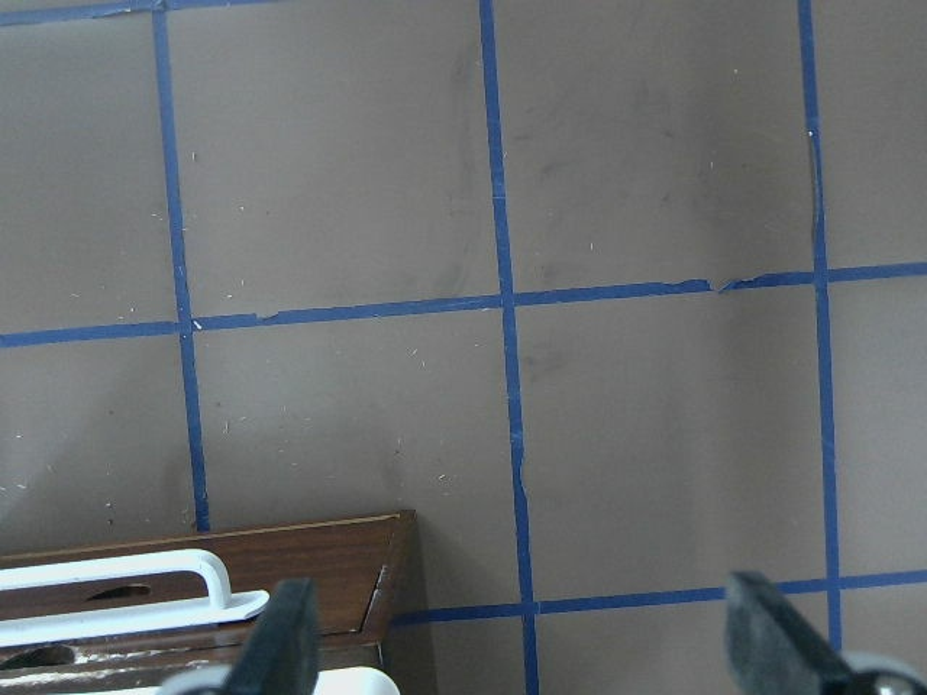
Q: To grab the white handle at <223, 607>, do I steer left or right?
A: Left.
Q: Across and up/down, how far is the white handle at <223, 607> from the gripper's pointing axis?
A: Left: 15.3 centimeters; down: 11.4 centimeters.
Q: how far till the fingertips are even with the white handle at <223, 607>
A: 21.4 centimeters.
